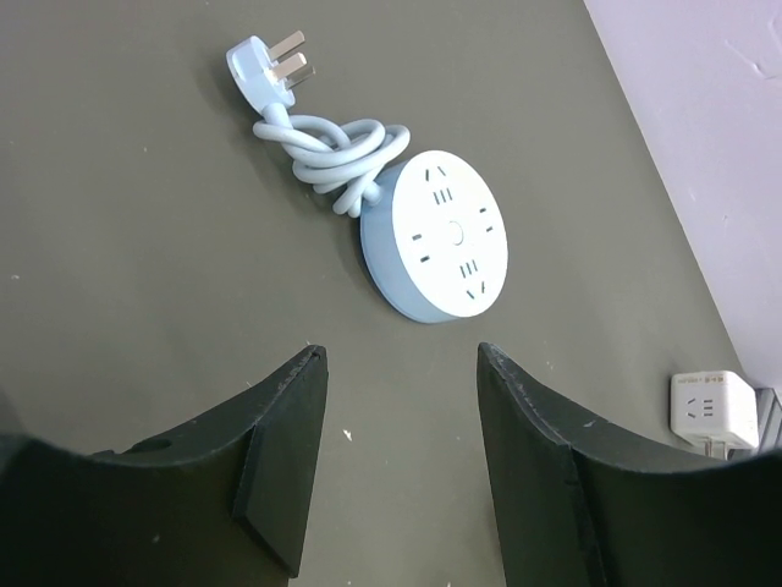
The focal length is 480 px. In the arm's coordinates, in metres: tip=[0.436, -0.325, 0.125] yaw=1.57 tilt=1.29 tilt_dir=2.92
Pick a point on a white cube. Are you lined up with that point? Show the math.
White cube: pixel (715, 410)
Where the gripper would land if it went straight down: (271, 393)
Error right in the image ≈ 0.407 m
Error up in the image ≈ 0.013 m (as if seen from straight overhead; perspective puts the point's pixel below the landing spot)
Image right, in the arm's axes = (cos(yaw), sin(yaw)) = (cos(1.57), sin(1.57)) = (0.001, 1.000)
Image up, in the arm's axes = (-sin(yaw), cos(yaw)) = (-1.000, 0.001)
Move = error right × image right + error up × image up = 0.407 × (0.001, 1.000) + 0.013 × (-1.000, 0.001) = (-0.013, 0.407) m
Target = tip + move = (0.436, -0.325) + (-0.013, 0.407) = (0.423, 0.082) m
Length of the move = √((-0.013)² + 0.407²) = 0.407 m
Lined up (within 0.02 m)? 0.407 ≥ 0.02, so no
